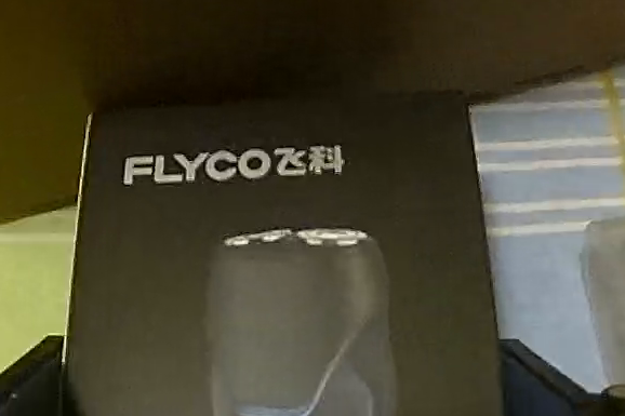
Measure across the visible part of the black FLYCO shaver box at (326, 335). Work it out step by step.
Physical size: about 7.3 cm
Edges: (67, 348), (495, 328)
Apparent size = sqrt((495 - 67)^2 + (348 - 328)^2) = 428 px
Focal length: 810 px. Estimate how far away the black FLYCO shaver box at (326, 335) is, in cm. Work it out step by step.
Distance from the camera = focal length * physical size / apparent size = 810 * 7.3 / 428 = 13.8 cm
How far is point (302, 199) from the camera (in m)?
0.143
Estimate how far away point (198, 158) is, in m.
0.151
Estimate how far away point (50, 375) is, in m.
0.130
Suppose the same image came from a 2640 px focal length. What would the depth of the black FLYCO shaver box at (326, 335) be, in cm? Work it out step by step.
Distance from the camera = focal length * physical size / apparent size = 2640 * 7.3 / 428 = 45.0 cm
